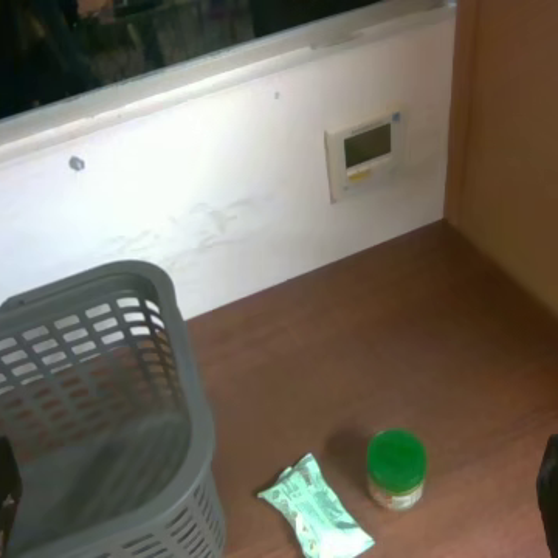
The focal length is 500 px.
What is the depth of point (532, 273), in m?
0.784
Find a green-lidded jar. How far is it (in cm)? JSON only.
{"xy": [396, 456], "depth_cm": 55.6}
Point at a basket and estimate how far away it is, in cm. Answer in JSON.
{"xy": [61, 372], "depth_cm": 61.6}
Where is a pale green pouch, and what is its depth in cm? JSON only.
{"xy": [295, 487], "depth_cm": 60.2}
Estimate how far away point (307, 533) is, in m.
0.565
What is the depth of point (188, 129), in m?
0.659
